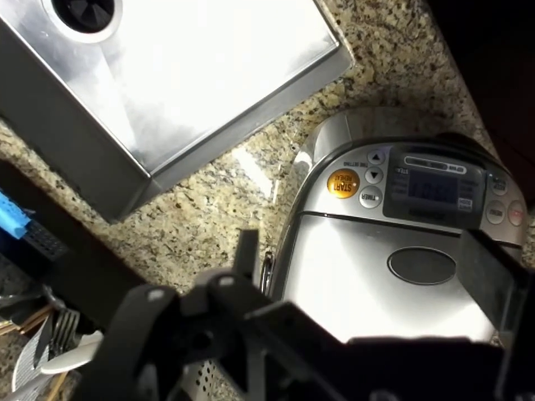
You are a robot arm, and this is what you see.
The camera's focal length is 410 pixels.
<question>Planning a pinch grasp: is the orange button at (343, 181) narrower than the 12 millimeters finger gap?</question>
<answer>no</answer>
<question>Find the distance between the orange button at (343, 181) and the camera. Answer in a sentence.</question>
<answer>It's roughly 344 millimeters from the lens.</answer>
